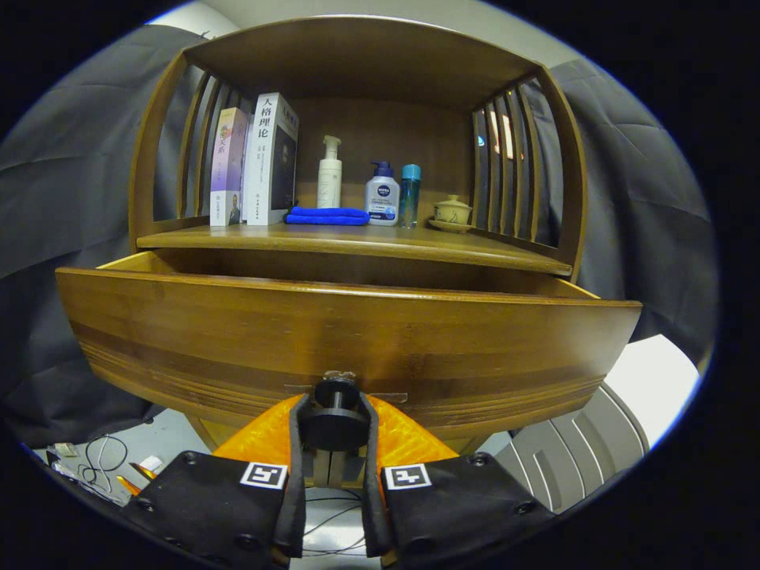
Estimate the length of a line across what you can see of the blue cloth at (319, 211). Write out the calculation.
True size ≈ 12.5 cm
Opposite edges: (290, 211), (367, 213)
Apparent size = √((367 − 290)² + (213 − 211)²) = 77 px
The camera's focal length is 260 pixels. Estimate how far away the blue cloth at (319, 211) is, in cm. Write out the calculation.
Depth = focal length × true size / apparent size = 260 × 12.5 / 77 = 42.2 cm
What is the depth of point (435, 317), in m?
0.133
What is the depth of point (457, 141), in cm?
46.8
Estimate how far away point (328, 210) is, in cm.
40.2
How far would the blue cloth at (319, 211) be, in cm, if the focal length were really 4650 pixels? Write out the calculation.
Depth = focal length × true size / apparent size = 4650 × 12.5 / 77 = 754.9 cm
